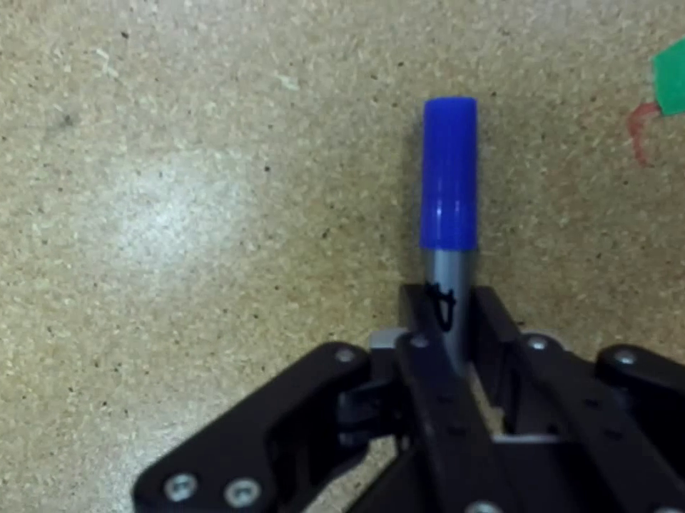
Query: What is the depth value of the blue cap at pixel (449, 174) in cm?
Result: 14.5 cm
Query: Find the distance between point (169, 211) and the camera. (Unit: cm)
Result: 15.9 cm
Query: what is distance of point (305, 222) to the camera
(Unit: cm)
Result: 15.6 cm
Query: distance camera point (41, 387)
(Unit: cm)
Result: 16.5 cm
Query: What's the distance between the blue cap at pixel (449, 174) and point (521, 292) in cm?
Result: 4.2 cm
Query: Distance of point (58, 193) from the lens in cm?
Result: 16.0 cm
